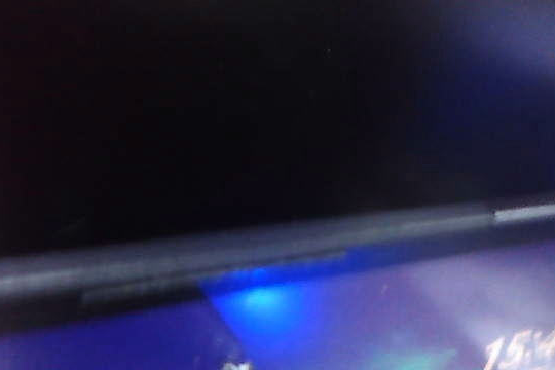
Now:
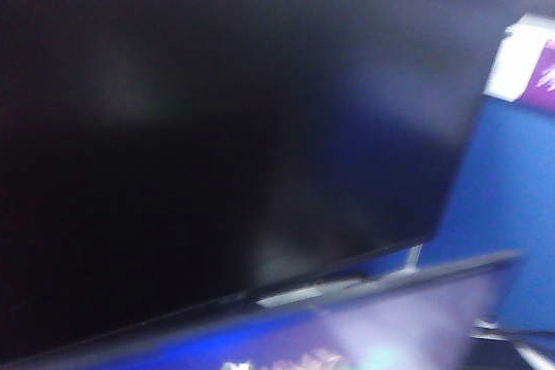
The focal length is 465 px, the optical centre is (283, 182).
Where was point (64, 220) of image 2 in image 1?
[152, 96]
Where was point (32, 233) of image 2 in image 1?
[104, 112]
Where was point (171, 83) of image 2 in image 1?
out of view
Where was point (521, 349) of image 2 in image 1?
out of view
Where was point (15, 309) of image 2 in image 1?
[77, 238]
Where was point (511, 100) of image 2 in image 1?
out of view
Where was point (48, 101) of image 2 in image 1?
out of view
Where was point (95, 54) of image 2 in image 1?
out of view
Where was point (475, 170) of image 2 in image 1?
out of view
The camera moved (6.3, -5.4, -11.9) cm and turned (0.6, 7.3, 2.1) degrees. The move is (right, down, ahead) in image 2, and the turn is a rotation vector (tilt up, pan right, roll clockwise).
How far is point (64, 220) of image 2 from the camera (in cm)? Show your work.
Same point in image 1: (152, 96)
Lens distortion: small
Without the rotation = (152, 96) rotated by (-0.6, -7.3, -2.1) degrees = (82, 103)
Disparity in y = 103 - 220 = -117 px
Pixels from centre = 103 - 182 = -79 px
Depth = (focal length × move down - pixels from centre × move ahead) / disparity = (465 × (-5.4) - (-79) × (-11.9)) / (-117) = (-2511 - 940.1) / (-117) = -3451.1 / (-117) = 29.5 cm
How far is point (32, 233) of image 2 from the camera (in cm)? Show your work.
Same point in image 1: (104, 112)
Lens distortion: small
Without the rotation = (104, 112) rotated by (-0.6, -7.3, -2.1) degrees = (30, 121)
Disparity in y = 121 - 233 = -112 px
Pixels from centre = 121 - 182 = -61 px
Depth = (focal length × move down - pixels from centre × move ahead) / disparity = (465 × (-5.4) - (-61) × (-11.9)) / (-112) = (-2511 - 725.9) / (-112) = -3236.9 / (-112) = 28.9 cm
